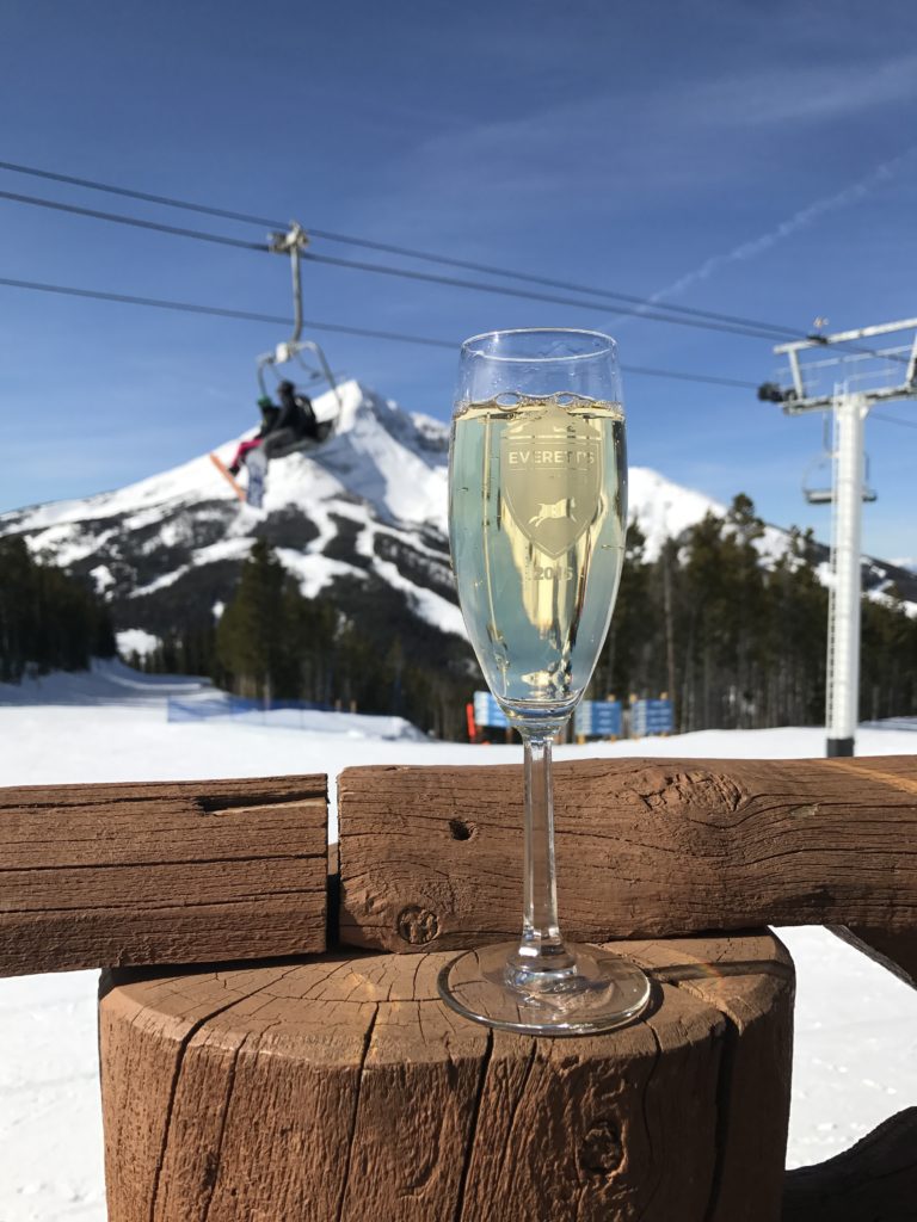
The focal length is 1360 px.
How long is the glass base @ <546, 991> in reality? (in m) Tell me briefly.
Tip to tip, the glass base @ <546, 991> measures about 0.062 m.
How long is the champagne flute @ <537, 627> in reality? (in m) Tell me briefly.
Tip to tip, the champagne flute @ <537, 627> measures about 0.212 m.
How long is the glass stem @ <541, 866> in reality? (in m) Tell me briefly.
Tip to tip, the glass stem @ <541, 866> measures about 0.071 m.
